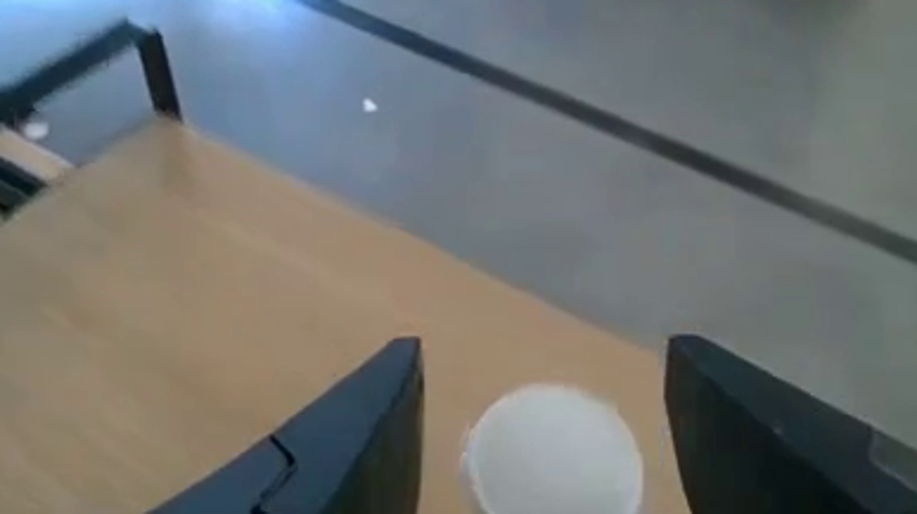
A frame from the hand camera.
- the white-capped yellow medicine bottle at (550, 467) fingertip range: 1.5 cm.
